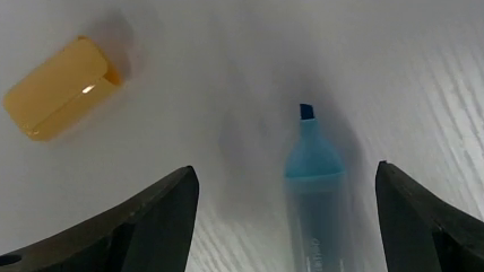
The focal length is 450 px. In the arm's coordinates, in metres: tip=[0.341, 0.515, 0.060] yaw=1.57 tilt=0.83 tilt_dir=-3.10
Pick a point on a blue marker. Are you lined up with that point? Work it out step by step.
Blue marker: pixel (316, 178)
Spot straight below the gripper: (289, 166)
Error right in the picture ≈ 0.010 m
Error up in the picture ≈ -0.004 m
Picture right, in the arm's axes = (cos(yaw), sin(yaw)) = (cos(1.57), sin(1.57)) = (0.001, 1.000)
Picture up, in the arm's axes = (-sin(yaw), cos(yaw)) = (-1.000, 0.001)
Move = error right × picture right + error up × picture up = 0.010 × (0.001, 1.000) + (-0.004) × (-1.000, 0.001) = (0.004, 0.010) m
New position = tip + move = (0.341, 0.515) + (0.004, 0.010) = (0.345, 0.525) m
Distance to move = √(0.004² + 0.010²) = 0.011 m
Lined up (within 0.02 m)? 0.011 < 0.02, so yes
